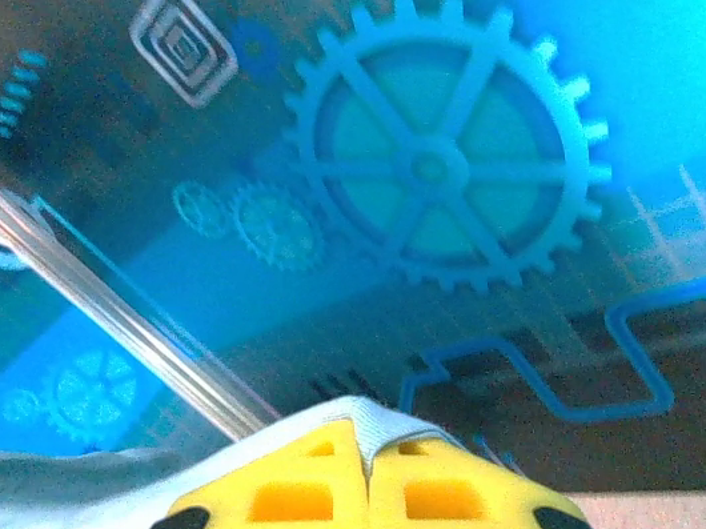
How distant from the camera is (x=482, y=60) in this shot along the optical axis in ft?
1.231

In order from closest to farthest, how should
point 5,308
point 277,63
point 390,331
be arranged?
1. point 277,63
2. point 390,331
3. point 5,308

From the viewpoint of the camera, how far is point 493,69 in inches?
14.83

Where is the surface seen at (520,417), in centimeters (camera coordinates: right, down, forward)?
(20.3, 18.5, 62.9)

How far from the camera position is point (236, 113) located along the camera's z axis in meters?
0.500

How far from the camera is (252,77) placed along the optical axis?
18.32 inches

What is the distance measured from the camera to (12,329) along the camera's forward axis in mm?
747

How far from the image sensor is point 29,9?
0.512 meters

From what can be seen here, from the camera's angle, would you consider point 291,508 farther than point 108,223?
No

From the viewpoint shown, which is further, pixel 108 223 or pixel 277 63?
pixel 108 223

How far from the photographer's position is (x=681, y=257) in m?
0.412

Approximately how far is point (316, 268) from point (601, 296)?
0.301 meters

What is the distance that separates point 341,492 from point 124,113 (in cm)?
58.2

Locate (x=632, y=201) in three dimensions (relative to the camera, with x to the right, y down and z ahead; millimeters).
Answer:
(217, -49, 399)

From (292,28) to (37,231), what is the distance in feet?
1.880

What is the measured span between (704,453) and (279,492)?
0.627m

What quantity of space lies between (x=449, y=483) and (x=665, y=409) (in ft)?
1.835

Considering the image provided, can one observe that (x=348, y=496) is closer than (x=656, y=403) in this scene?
Yes

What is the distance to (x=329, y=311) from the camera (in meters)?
0.644

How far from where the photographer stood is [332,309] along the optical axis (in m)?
0.640

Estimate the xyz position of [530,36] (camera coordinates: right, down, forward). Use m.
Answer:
(0.122, -0.156, 0.351)

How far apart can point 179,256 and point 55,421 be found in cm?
31.1

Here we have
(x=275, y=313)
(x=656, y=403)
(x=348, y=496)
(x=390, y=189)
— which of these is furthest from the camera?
(x=275, y=313)
